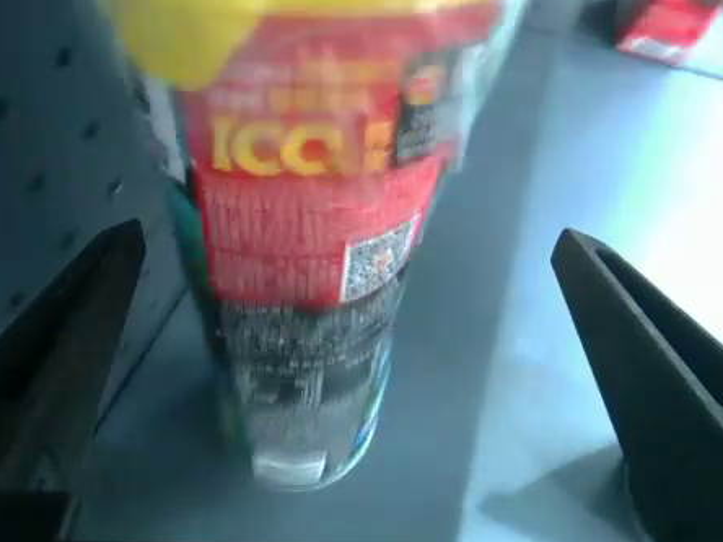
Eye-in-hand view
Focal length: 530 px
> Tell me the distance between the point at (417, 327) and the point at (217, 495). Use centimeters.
12.1
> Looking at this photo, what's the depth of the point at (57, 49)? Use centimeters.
13.1
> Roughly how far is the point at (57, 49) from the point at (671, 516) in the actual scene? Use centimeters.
16.7
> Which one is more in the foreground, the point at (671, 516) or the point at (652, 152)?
point at (671, 516)
